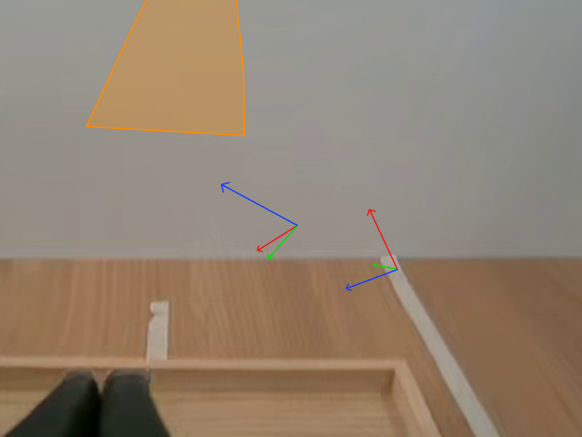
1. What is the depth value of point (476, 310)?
46.6 centimeters
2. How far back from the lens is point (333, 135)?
47.2 centimeters
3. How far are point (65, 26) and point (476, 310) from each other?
31.5 centimeters
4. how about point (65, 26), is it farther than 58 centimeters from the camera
no
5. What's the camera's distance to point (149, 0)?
41.5 centimeters
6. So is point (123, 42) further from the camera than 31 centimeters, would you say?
yes
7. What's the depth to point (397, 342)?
42.5 centimeters
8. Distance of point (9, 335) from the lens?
39.6 centimeters
